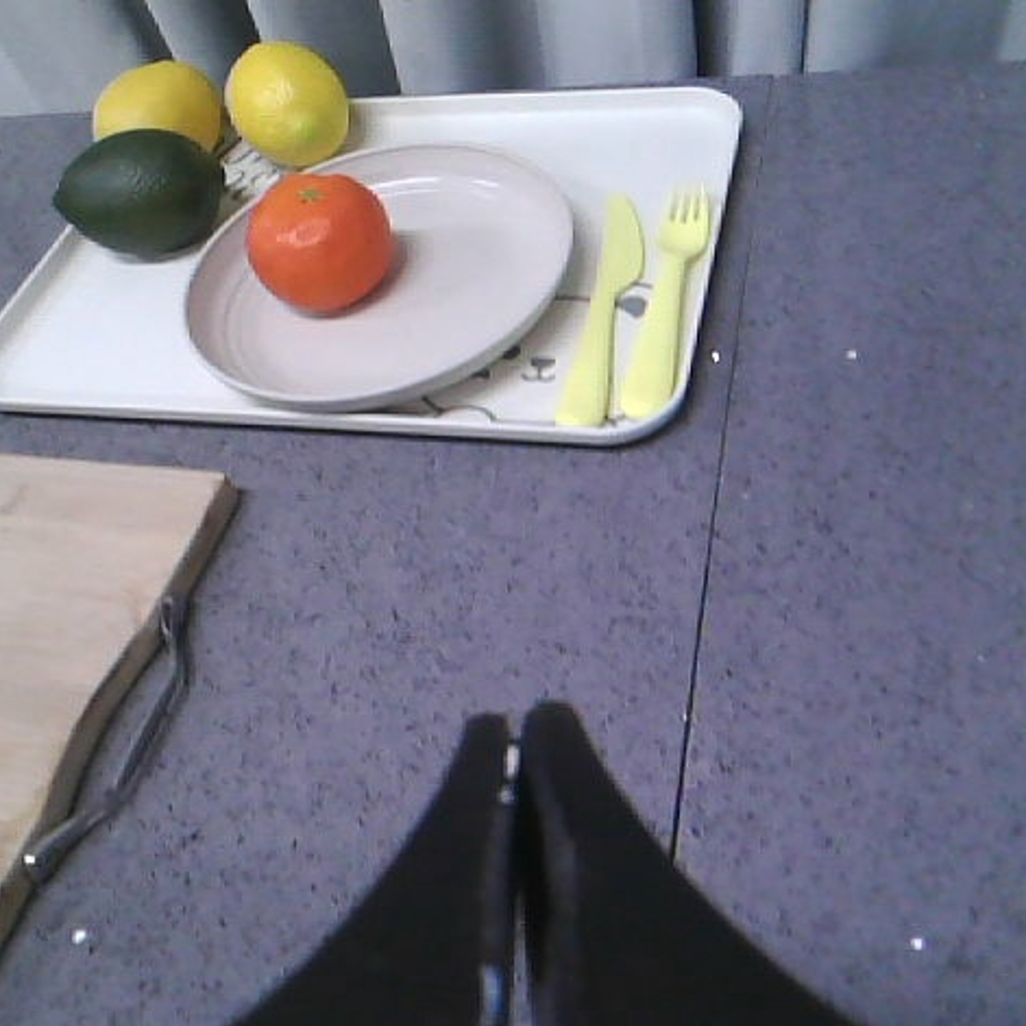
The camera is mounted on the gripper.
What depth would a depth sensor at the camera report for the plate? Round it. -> Roughly 58 cm.
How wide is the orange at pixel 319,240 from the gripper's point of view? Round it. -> Roughly 7 cm.
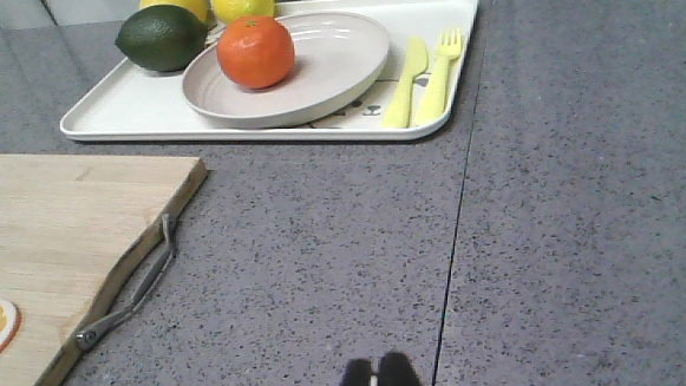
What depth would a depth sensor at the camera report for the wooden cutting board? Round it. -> Roughly 44 cm.
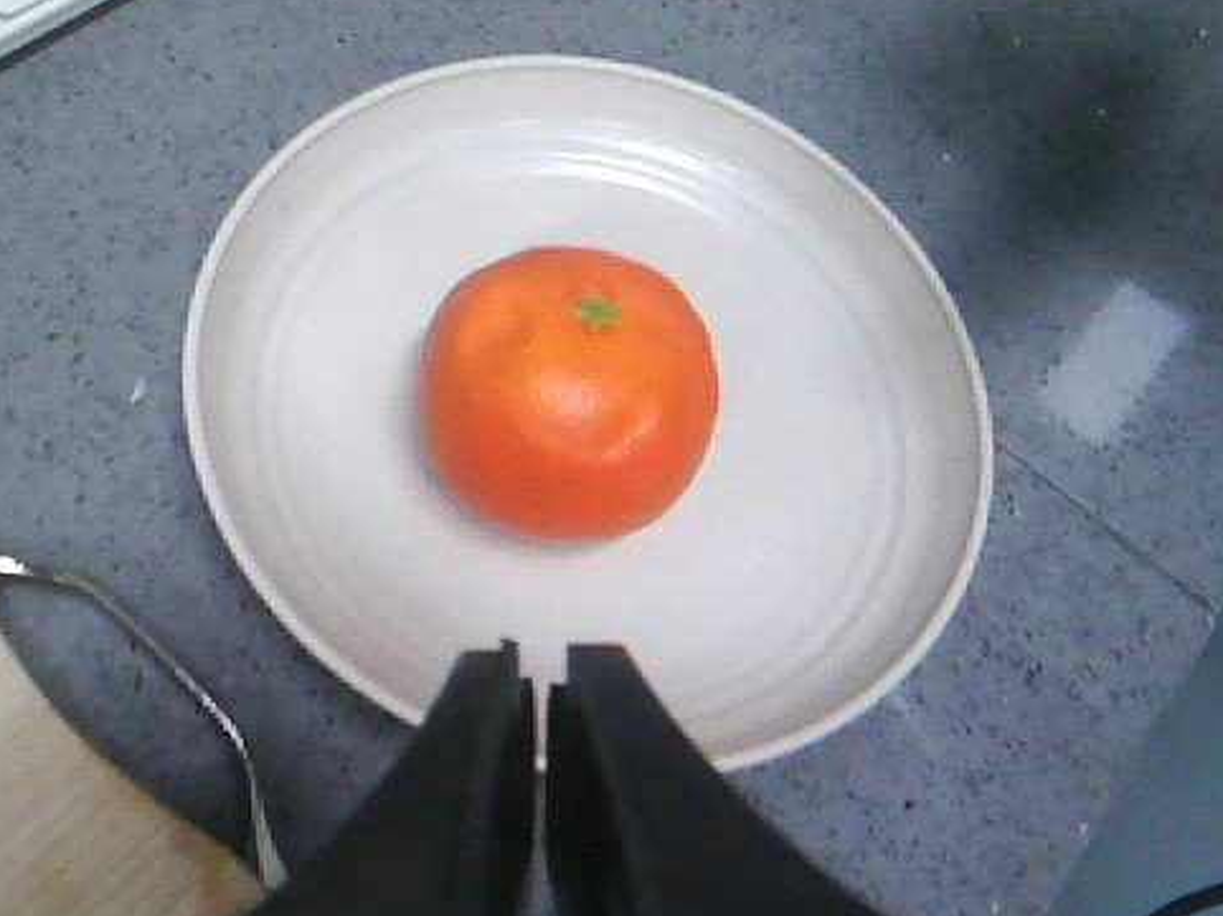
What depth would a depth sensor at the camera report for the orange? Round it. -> Roughly 26 cm.
